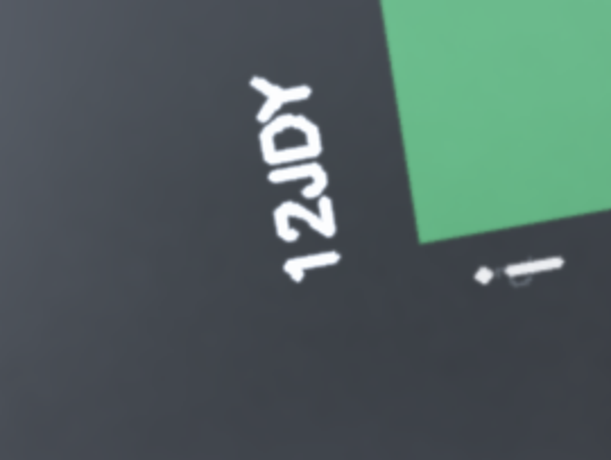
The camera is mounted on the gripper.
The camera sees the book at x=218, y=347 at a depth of 13.6 centimetres.
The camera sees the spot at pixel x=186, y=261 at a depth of 13.5 centimetres.
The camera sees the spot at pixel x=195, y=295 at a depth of 13.5 centimetres.
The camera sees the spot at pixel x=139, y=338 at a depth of 13.6 centimetres.
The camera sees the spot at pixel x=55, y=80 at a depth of 13.2 centimetres.
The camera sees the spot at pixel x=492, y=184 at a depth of 13.4 centimetres.
